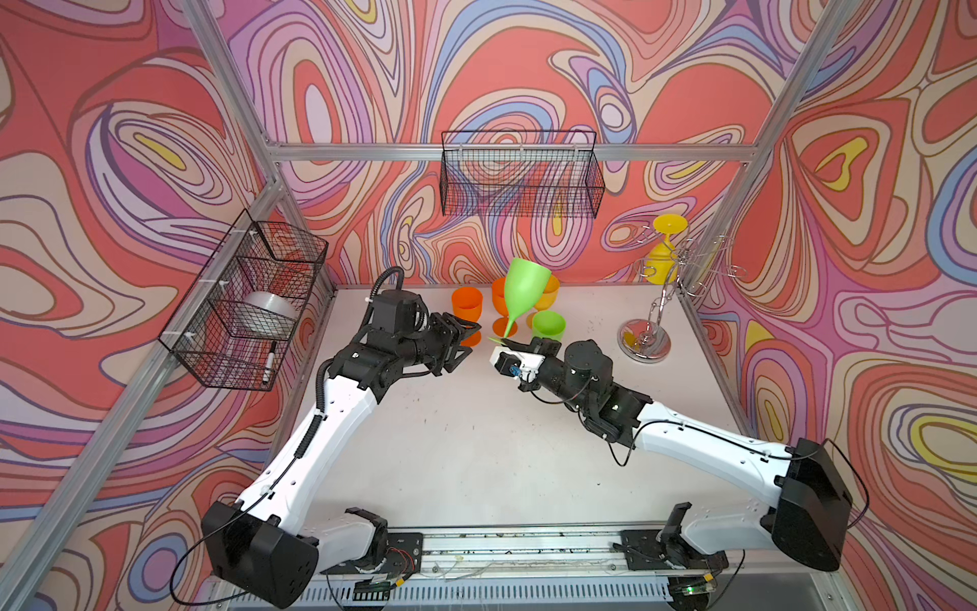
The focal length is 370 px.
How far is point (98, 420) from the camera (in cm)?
53.0
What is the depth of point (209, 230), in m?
0.746
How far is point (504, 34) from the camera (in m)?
0.771
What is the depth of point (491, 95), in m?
0.857
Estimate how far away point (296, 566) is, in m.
0.413
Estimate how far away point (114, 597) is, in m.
0.542
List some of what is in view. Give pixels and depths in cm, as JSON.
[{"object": "silver tape roll", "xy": [261, 313], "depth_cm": 71.0}]
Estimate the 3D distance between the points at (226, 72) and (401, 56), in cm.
35.9
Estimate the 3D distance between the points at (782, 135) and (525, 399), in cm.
88.5
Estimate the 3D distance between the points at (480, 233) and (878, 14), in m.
0.909
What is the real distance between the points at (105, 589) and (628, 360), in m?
1.108
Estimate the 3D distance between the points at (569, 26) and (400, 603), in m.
1.187
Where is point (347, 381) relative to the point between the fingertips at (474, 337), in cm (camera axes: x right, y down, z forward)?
-15.8, 4.8, -23.9
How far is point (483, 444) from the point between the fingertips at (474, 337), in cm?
30.7
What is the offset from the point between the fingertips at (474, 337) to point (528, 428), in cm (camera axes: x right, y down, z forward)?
12.5, 23.2, 18.8
